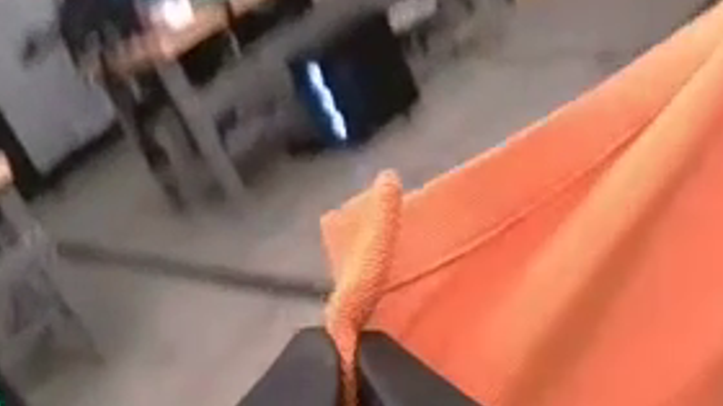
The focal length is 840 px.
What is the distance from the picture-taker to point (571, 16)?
4.082 m

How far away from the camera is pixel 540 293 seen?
0.461 feet

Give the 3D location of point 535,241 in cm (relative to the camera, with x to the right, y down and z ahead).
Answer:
(2.8, 0.6, 14.2)

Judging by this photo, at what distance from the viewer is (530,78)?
12.092 ft

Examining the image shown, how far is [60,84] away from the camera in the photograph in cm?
424.8

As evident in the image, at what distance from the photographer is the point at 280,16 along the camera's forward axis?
370.6cm

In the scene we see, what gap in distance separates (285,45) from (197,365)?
1509 millimetres

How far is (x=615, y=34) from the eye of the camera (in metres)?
3.661

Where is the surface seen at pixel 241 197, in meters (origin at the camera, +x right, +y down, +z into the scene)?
(-0.561, -0.023, 3.816)

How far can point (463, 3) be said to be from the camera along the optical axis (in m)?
4.245

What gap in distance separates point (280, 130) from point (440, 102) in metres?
0.780

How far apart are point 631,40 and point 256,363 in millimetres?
1998

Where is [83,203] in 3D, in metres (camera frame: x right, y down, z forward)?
(-1.651, -0.001, 4.813)

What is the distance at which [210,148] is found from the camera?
140.67 inches

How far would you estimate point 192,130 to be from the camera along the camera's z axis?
3.568m
